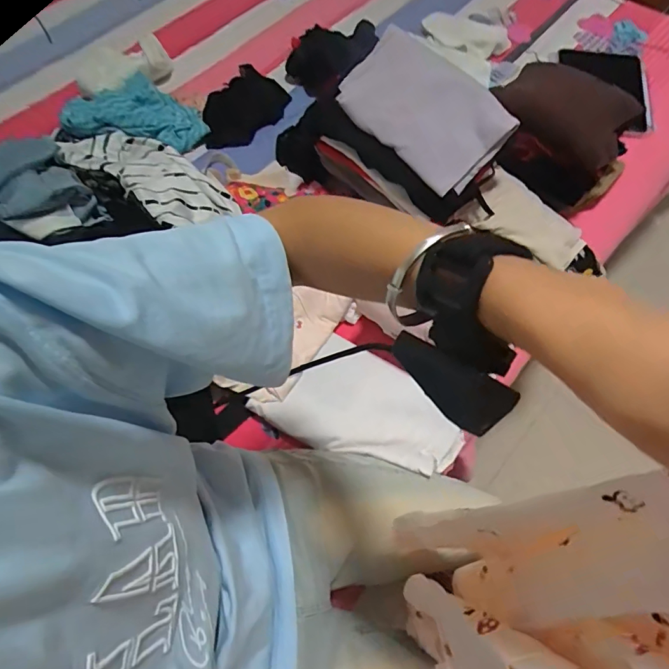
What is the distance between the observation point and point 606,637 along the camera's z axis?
0.956 feet

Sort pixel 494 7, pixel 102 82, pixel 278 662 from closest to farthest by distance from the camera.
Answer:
pixel 278 662, pixel 102 82, pixel 494 7

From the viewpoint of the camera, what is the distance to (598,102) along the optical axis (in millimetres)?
749

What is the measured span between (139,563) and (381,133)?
626 millimetres

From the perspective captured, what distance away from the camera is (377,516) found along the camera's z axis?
1.757ft

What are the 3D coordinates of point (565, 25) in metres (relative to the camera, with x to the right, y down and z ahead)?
(0.542, -0.725, 1.087)

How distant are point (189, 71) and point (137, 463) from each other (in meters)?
0.868

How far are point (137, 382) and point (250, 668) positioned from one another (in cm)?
36.2

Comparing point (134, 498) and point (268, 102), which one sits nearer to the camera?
point (134, 498)

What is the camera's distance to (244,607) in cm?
45.5

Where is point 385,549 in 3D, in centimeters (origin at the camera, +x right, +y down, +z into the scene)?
(5.9, 25.1, 52.6)

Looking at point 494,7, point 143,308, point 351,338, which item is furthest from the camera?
point 494,7

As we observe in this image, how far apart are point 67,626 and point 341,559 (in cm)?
38.0

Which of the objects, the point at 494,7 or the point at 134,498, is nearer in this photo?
the point at 134,498

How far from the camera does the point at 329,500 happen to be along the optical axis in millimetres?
558

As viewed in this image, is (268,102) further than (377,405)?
Yes

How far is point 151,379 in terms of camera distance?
0.860ft

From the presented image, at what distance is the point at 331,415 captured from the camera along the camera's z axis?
0.689 m

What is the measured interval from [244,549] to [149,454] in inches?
9.48

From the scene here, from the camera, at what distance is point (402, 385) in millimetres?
701

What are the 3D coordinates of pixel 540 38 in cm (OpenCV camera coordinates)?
(47.0, -67.7, 105.8)

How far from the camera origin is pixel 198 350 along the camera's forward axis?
251 mm

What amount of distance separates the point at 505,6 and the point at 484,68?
22.9 cm
